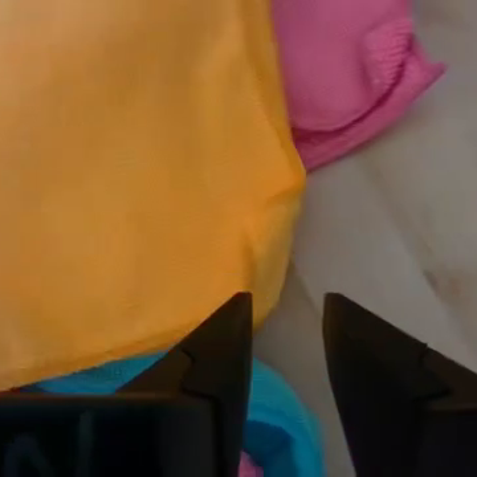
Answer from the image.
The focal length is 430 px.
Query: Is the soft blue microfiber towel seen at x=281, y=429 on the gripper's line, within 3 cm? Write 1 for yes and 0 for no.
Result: 0
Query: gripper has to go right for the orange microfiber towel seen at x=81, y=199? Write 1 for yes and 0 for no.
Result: 0
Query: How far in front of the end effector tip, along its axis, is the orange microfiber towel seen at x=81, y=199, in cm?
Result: About 6.7 cm
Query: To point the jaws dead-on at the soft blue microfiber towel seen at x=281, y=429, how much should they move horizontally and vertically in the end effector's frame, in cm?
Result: 0.2 cm left / 5.6 cm down
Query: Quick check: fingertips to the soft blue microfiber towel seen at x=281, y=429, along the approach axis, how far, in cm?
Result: About 2.0 cm
